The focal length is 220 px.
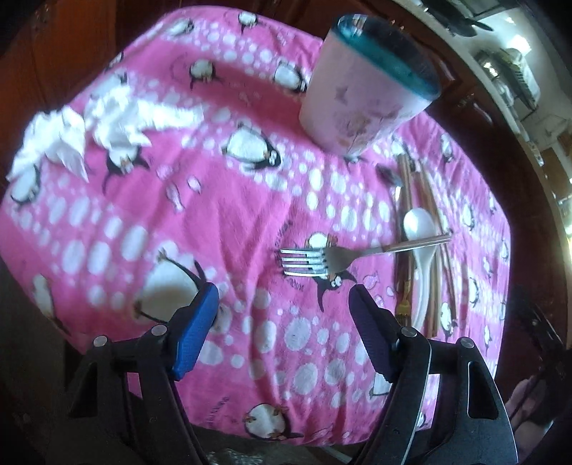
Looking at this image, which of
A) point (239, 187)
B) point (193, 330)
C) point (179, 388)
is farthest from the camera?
point (239, 187)

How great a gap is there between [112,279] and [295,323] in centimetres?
12.7

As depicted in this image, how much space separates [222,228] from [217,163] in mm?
55

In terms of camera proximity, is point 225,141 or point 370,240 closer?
point 225,141

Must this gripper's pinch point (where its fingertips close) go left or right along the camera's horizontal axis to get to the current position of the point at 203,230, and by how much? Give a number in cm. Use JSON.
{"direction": "left", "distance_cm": 5.4}

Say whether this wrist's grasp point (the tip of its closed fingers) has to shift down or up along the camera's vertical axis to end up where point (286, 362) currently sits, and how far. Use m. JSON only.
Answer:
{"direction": "down", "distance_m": 0.052}

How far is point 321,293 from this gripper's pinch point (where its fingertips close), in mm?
42

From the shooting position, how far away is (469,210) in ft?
0.996

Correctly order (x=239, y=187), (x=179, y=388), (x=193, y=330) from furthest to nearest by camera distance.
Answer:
(x=239, y=187) > (x=179, y=388) > (x=193, y=330)

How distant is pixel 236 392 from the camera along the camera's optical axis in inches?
4.50

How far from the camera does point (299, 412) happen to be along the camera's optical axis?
12.1 cm

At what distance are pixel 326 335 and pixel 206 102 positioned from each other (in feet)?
0.773

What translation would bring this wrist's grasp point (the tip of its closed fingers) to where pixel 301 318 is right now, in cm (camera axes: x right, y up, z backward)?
(1.3, -2.5, -1.6)

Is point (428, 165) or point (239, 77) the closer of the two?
point (239, 77)

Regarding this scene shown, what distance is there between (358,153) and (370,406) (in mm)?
254

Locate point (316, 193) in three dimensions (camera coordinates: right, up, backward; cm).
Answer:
(3.0, 3.5, -19.0)

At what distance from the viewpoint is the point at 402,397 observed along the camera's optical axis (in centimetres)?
4.3

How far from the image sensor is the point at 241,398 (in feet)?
0.374

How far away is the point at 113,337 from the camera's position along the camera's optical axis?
0.096 m

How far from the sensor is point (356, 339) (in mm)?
155

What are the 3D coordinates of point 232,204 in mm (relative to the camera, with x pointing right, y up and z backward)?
(-37, 22, -158)

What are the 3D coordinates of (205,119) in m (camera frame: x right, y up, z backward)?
(-0.072, 0.106, -0.175)

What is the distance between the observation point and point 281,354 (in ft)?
0.437

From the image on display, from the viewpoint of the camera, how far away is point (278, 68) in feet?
0.763

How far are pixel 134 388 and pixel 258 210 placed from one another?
6.24 inches

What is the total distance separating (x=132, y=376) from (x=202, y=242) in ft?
0.344

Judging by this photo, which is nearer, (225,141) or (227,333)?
(227,333)
